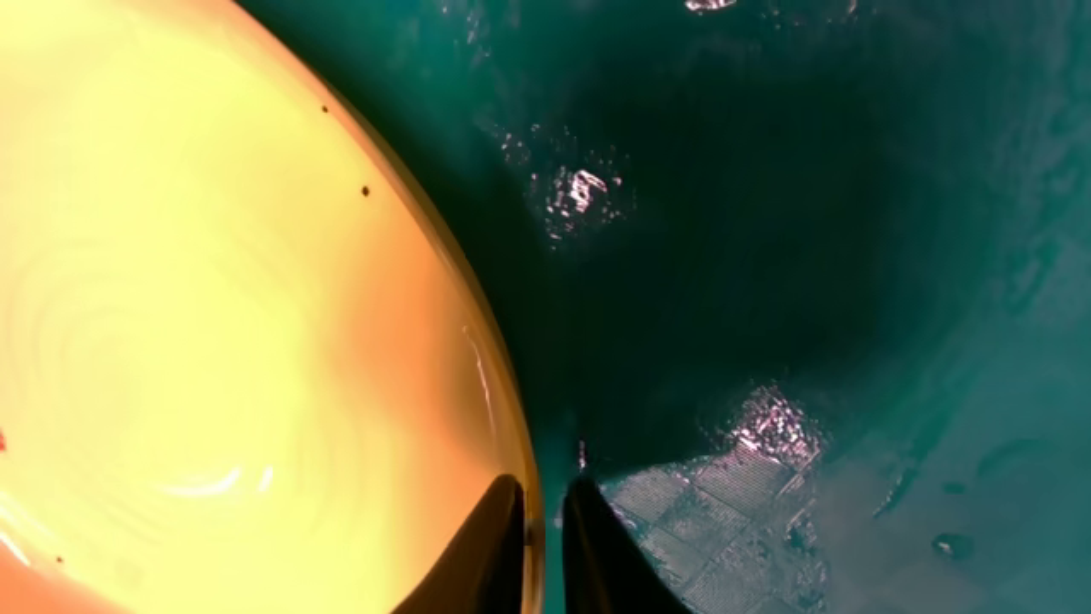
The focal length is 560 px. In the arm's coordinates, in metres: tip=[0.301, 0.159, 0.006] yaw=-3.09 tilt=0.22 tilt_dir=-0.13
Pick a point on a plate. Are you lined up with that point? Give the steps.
Plate: at (207, 324)
Going straight down, the gripper lands at: (552, 466)
Offset right in the picture: about -0.074 m
Offset up in the picture: about 0.021 m
Picture right, in the arm's axes = (cos(yaw), sin(yaw)) = (cos(-3.09), sin(-3.09)) = (-0.999, -0.052)
Picture up, in the arm's axes = (-sin(yaw), cos(yaw)) = (0.052, -0.999)
Move = offset right * picture right + offset up * picture up = -0.074 * (-0.999, -0.052) + 0.021 * (0.052, -0.999) = (0.075, -0.017) m
New position = tip + move = (0.301, 0.159) + (0.075, -0.017) = (0.376, 0.142) m
Length of the move = sqrt(0.075^2 + (-0.017)^2) = 0.077 m
Lined up (within 0.02 m)? 0.077 >= 0.02, so no
